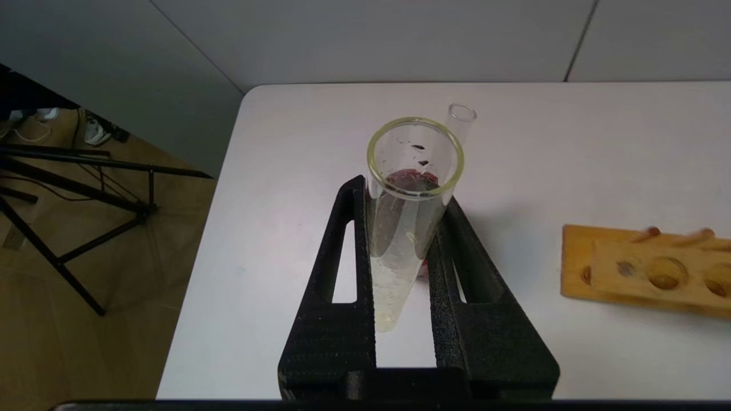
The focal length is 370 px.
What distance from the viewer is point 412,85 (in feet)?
1.426

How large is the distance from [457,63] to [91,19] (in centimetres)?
42.0

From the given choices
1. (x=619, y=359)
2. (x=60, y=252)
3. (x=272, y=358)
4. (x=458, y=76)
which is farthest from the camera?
(x=60, y=252)

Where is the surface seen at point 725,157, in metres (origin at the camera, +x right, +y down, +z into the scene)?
(0.323, -0.040, 0.324)

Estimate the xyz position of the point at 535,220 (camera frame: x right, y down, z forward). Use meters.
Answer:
(0.167, 0.017, 0.351)

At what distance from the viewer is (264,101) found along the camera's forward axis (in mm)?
489

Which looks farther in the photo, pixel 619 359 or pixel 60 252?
pixel 60 252

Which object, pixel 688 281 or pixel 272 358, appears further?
pixel 272 358

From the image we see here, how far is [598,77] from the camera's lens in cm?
36.9

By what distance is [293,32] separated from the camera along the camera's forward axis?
38.2cm

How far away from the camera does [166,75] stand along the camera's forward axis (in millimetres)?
521

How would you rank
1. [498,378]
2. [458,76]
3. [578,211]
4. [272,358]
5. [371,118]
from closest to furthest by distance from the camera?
[498,378]
[578,211]
[272,358]
[458,76]
[371,118]

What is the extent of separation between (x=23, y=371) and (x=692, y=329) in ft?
6.512

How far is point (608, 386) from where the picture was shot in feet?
0.975

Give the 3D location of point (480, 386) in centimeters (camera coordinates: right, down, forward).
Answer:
(2.1, 3.3, 6.7)

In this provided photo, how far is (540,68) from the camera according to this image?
0.368 meters

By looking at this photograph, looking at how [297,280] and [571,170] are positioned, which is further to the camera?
[297,280]

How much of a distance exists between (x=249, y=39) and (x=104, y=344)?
1.427 meters

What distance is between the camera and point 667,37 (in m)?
0.305

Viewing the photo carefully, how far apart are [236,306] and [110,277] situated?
1343 millimetres

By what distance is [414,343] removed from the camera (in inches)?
13.64

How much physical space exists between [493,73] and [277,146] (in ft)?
0.865

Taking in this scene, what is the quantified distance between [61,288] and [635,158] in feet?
6.256
